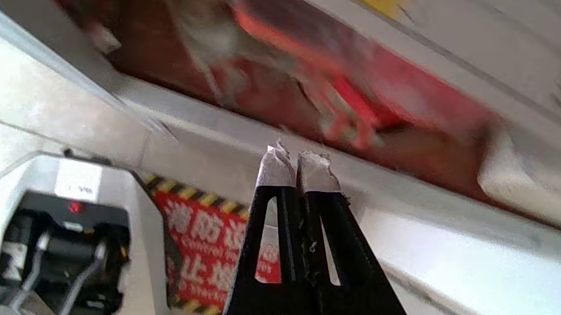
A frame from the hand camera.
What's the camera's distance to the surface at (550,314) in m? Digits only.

0.610

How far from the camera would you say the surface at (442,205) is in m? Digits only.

0.398

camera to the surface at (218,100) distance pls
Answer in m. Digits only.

0.378

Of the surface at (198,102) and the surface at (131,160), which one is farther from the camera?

surface at (131,160)

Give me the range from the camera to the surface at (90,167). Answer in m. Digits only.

1.217

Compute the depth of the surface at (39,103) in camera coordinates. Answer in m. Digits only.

1.191

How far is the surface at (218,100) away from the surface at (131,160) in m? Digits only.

0.963

